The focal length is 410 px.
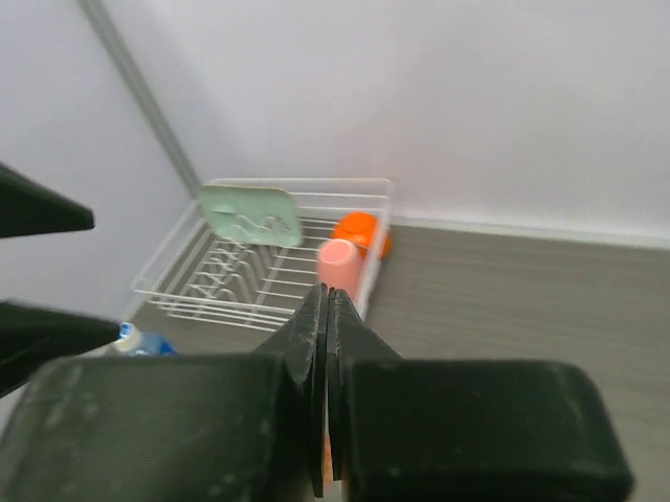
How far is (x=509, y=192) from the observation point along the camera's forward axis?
72.8cm

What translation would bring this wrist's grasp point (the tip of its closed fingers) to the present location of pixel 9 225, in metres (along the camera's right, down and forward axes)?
(-0.201, -0.034, 0.104)

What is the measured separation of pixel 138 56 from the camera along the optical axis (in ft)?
2.60

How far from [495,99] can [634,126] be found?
0.20 metres

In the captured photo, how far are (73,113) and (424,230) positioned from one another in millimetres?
679

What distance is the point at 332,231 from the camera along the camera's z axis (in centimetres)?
84.1

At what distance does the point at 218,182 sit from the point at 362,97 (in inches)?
17.44

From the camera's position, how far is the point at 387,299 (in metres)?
0.71

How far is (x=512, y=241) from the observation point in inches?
29.00

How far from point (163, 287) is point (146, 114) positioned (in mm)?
366

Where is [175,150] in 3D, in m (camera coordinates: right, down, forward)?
(-0.366, -0.228, 0.927)

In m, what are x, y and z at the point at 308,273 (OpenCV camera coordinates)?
(-0.053, 0.043, 0.775)

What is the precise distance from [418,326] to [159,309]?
0.51m

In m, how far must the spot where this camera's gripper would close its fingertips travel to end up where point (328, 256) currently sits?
0.48

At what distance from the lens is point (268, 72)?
0.72 meters

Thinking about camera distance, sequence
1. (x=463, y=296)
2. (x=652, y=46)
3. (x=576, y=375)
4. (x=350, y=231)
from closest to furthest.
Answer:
1. (x=576, y=375)
2. (x=652, y=46)
3. (x=463, y=296)
4. (x=350, y=231)

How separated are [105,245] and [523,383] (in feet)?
3.01

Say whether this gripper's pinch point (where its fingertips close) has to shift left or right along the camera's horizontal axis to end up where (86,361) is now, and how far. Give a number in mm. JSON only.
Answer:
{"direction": "left", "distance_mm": 18}

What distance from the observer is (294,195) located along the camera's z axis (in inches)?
34.42

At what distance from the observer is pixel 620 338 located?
572 mm

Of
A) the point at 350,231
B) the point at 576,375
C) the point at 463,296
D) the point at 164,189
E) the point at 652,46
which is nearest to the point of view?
the point at 576,375

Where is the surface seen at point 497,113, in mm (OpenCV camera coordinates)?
(251, -213, 634)

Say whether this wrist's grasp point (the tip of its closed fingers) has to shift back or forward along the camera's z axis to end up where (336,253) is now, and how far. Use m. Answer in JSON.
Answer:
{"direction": "forward", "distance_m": 0.483}

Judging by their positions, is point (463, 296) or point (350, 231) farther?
point (350, 231)

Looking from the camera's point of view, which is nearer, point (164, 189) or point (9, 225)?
point (9, 225)

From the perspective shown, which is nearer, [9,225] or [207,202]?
[9,225]

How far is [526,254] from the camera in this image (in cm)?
71.0
